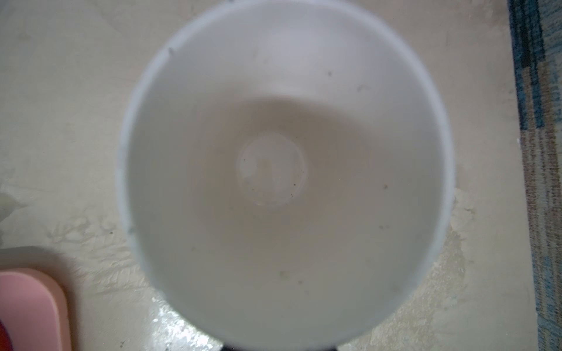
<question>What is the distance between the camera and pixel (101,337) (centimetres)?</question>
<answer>16.2</answer>
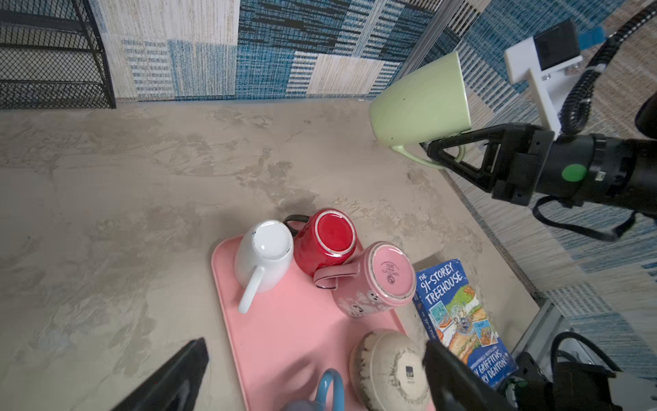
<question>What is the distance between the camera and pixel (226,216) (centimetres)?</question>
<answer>40.1</answer>
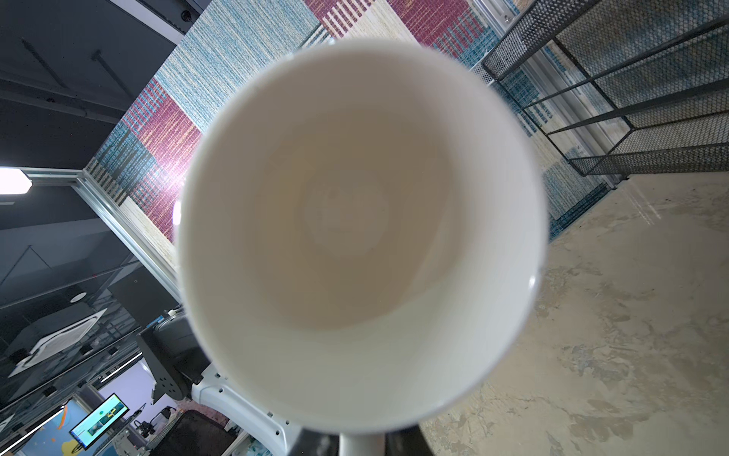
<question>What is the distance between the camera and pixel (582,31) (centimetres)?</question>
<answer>46.5</answer>
